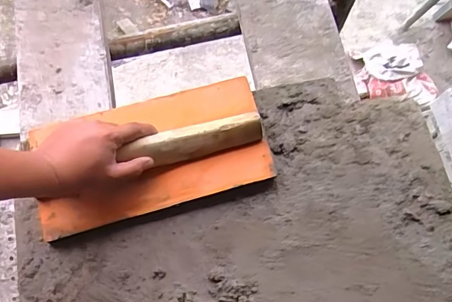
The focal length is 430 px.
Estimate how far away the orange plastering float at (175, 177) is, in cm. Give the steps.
Endpoints: (38, 209), (269, 144)
True span: about 32.9 cm
Apparent span = sqrt((269 - 38)^2 + (209 - 144)^2) = 240 px
Distance from the camera = focal length * true span / apparent span = 430 * 32.9 / 240 = 58.9 cm
